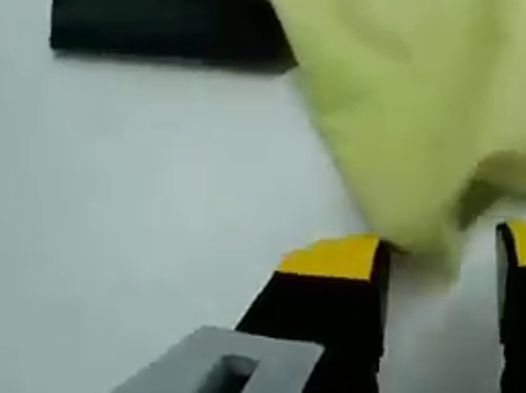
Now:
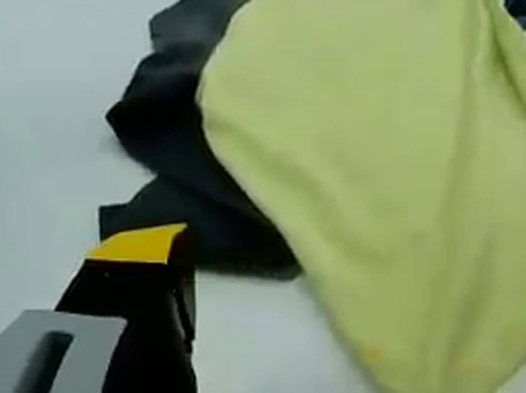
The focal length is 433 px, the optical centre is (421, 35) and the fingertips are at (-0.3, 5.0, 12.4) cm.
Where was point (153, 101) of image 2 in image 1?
out of view
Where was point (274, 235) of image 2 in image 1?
[262, 6]
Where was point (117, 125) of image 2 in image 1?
out of view
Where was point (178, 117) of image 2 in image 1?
out of view
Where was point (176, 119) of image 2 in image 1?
out of view
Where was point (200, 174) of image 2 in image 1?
out of view
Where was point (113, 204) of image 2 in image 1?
out of view
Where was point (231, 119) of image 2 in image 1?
out of view
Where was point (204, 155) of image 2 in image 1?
out of view
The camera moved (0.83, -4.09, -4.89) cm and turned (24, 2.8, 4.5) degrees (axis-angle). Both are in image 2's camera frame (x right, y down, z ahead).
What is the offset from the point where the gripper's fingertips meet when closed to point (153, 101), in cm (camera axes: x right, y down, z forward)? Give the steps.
Same point in image 1: out of view, so can't triangulate
Estimated depth: about 23.4 cm
Right of the camera: about -17.0 cm
Down from the camera: about 4.2 cm
Offset = (right, down, depth) - fingertips = (-17.0, 4.2, 23.4) - (-0.3, 5.0, 12.4) = (-16.7, -0.8, 11.0) cm
Between the fingers? no
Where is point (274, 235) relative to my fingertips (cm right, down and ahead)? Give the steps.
Same point in image 1: (262, 6)
Lens distortion: too large to triangulate
Estimated depth: about 19.0 cm
Right of the camera: about -7.3 cm
Down from the camera: about 9.9 cm
Offset = (right, down, depth) - fingertips = (-7.3, 9.9, 19.0) - (-0.3, 5.0, 12.4) = (-7.0, 4.9, 6.6) cm
Between the fingers? no
